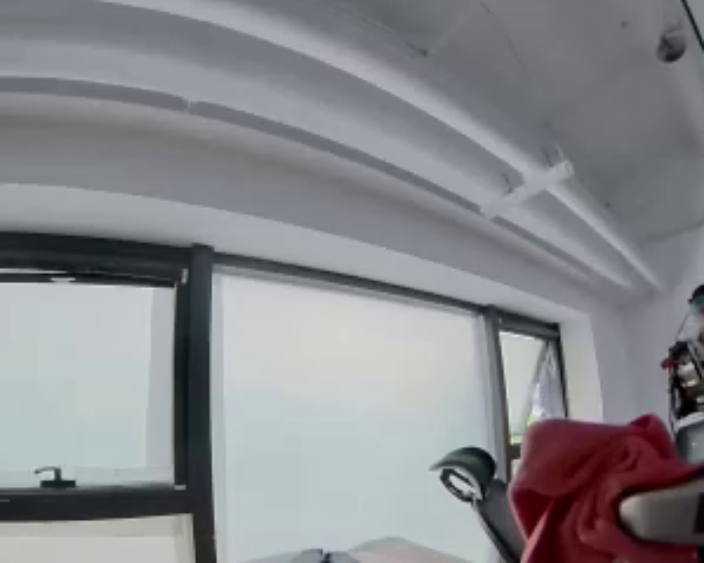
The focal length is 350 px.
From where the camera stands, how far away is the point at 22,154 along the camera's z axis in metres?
0.810

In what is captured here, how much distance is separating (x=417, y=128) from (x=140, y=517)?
5.178ft

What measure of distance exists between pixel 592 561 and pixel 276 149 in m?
1.320

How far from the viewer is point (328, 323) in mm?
1560

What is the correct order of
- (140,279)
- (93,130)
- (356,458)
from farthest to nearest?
(356,458) > (140,279) > (93,130)

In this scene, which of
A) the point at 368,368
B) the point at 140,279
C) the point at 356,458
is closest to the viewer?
the point at 140,279

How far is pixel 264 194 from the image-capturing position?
120.8 cm

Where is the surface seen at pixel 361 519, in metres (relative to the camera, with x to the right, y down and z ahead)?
(0.057, 0.987, 1.265)

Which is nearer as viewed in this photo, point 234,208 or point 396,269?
point 234,208

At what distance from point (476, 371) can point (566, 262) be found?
0.985 meters

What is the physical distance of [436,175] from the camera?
137.4cm

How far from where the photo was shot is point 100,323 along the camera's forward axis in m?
1.050

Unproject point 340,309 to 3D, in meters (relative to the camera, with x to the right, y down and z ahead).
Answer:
(-0.053, 0.126, 1.623)

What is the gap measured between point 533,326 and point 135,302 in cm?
245.7

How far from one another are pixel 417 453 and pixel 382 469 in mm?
225

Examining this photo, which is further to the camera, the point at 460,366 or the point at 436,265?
the point at 460,366

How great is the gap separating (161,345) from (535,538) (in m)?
1.242

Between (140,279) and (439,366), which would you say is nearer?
(140,279)

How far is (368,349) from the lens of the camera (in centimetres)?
162.2

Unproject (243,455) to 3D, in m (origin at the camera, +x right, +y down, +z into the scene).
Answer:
(-0.394, 0.622, 1.138)

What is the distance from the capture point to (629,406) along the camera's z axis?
2526mm

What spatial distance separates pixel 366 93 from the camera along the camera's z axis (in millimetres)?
1113

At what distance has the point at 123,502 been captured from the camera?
82.4 cm
